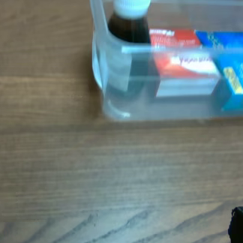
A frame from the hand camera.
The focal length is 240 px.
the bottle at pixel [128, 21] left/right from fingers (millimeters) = right 14
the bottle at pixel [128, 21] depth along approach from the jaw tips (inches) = 6
